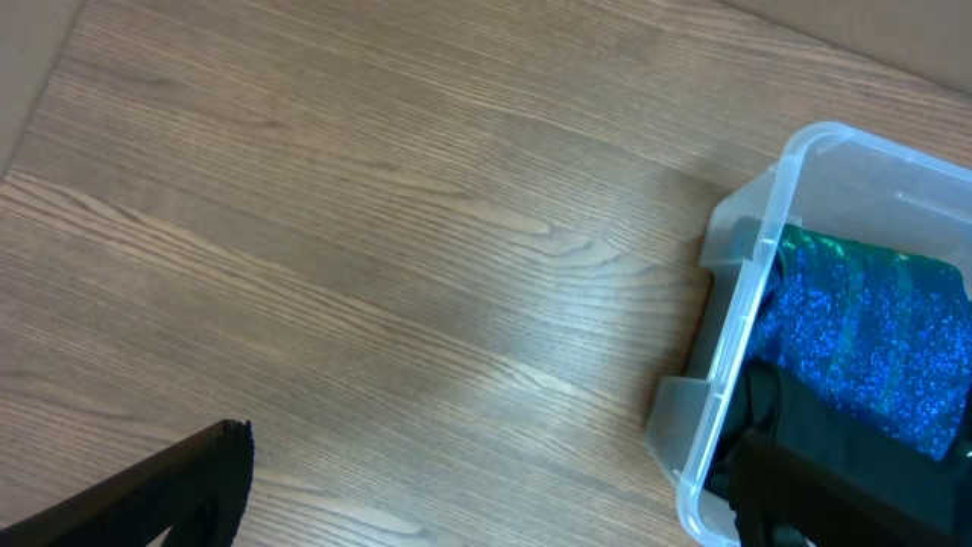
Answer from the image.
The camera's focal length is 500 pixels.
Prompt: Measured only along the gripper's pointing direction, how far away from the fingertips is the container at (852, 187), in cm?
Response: 27.8 cm

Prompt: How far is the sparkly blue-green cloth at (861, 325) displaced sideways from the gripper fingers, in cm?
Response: 28.7 cm right

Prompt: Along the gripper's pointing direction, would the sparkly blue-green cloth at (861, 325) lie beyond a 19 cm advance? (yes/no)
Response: Yes

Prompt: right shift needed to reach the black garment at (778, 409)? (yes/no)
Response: Yes

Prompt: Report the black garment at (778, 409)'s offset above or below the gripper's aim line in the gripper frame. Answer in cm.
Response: 15.8 cm down

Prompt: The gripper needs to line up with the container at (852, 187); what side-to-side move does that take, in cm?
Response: 26.5 cm right

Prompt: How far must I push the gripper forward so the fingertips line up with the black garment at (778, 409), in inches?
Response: 7.5 in

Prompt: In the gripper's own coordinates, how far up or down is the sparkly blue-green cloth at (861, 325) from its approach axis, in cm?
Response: 12.8 cm down

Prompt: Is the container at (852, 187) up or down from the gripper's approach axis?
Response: Down

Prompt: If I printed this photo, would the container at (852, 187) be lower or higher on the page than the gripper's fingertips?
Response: Higher

